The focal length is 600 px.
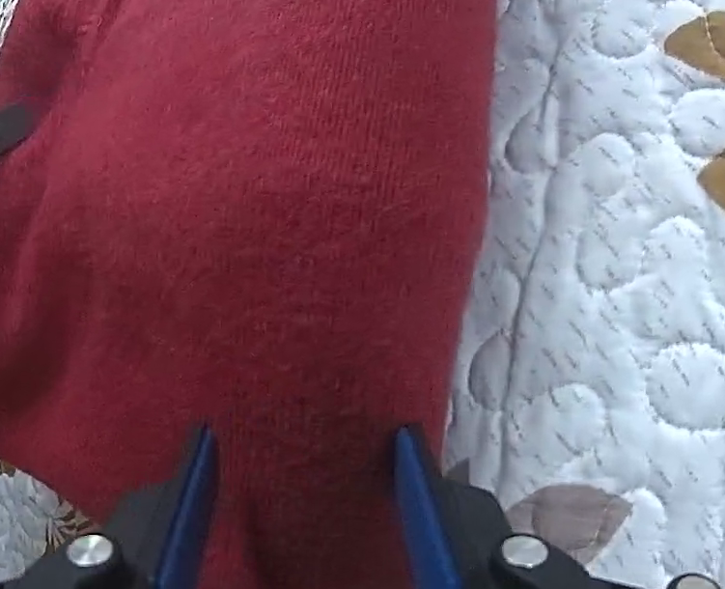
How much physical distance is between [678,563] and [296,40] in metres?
0.153

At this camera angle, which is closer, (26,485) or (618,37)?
(618,37)

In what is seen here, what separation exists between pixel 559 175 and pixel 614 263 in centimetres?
2.8

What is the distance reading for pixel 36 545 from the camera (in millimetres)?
274

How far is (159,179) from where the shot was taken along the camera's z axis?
15.0cm

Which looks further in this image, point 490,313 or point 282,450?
point 490,313

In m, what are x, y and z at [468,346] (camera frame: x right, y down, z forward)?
(0.028, 0.014, 0.156)

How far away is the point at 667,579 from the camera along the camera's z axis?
11.7 centimetres

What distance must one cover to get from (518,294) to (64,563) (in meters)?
0.121

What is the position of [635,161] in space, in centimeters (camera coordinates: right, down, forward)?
(6.9, -3.3, 13.6)

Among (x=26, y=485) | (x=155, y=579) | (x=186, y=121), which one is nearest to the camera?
(x=155, y=579)

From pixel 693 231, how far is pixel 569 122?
45mm

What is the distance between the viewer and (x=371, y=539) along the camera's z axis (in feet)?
0.423

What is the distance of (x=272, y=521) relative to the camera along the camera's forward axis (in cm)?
12.9

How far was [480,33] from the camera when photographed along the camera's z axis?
136 mm

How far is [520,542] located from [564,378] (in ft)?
0.224

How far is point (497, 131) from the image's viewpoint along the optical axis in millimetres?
160

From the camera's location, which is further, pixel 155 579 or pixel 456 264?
pixel 456 264

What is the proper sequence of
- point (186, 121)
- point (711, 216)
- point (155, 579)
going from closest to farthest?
1. point (155, 579)
2. point (711, 216)
3. point (186, 121)

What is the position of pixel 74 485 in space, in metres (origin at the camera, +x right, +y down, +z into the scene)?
(-0.099, 0.067, 0.181)

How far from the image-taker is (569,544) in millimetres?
131

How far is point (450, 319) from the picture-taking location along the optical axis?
0.135 meters

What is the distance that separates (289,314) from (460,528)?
0.193ft
